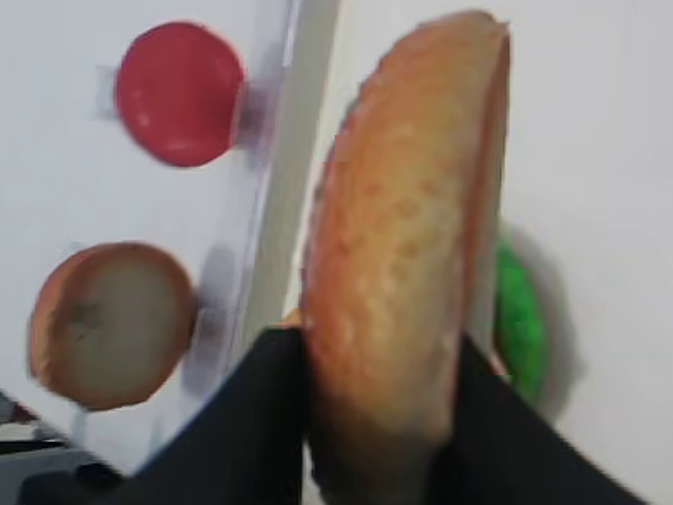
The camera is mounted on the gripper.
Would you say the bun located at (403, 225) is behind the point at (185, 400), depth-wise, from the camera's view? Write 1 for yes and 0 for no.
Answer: 0
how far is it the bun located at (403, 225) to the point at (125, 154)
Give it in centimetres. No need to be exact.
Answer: About 48cm apart.
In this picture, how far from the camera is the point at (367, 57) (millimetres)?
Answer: I'd estimate 410mm.
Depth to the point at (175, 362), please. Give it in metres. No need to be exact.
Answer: The depth is 0.48m.
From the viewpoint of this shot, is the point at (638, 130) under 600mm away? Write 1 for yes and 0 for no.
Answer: 1
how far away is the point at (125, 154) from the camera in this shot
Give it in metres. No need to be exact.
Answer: Estimated at 0.55m.
